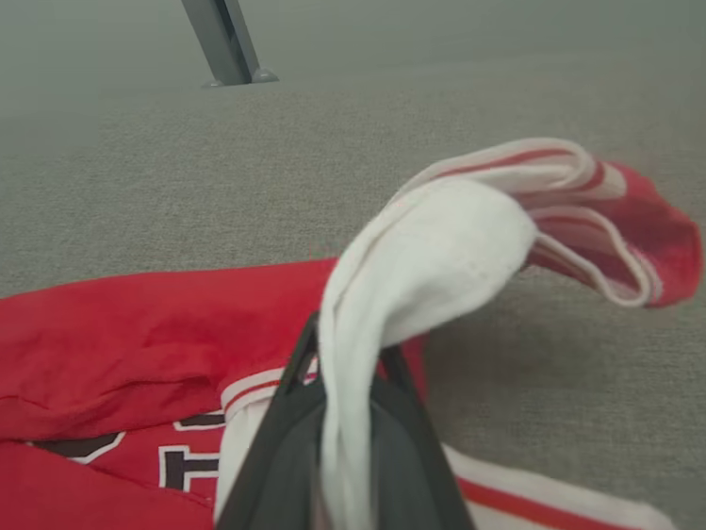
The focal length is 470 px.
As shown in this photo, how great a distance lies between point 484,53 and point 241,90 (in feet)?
1.137

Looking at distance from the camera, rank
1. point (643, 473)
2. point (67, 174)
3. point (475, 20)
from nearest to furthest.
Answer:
point (643, 473) → point (67, 174) → point (475, 20)

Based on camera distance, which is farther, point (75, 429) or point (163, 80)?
point (163, 80)

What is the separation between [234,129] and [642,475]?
0.277 metres

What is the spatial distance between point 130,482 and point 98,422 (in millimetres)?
27

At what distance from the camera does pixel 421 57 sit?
1.924 ft

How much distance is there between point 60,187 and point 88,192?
2.7cm

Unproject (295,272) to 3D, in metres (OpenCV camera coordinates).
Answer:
(-0.023, 0.003, 0.182)

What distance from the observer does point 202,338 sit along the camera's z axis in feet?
0.561

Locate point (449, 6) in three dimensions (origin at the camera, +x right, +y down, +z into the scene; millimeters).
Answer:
(108, -293, 538)

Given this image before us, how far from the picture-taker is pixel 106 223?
248 millimetres

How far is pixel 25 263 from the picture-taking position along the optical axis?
0.237 metres

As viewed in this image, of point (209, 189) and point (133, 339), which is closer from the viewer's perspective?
point (133, 339)

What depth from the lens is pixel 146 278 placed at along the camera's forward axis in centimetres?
19.4

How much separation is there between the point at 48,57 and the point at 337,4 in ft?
1.412

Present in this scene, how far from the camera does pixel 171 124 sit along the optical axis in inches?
12.72

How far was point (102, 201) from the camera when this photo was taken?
26.5 cm

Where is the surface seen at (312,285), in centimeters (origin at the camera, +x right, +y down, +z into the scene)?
(-1.5, 0.8, 17.5)

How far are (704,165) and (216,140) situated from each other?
26.4 centimetres

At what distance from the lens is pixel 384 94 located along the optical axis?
31.0cm

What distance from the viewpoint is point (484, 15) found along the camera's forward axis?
538 mm

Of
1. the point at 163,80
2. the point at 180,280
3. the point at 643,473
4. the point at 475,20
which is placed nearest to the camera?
the point at 643,473

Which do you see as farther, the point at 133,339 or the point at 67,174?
the point at 67,174
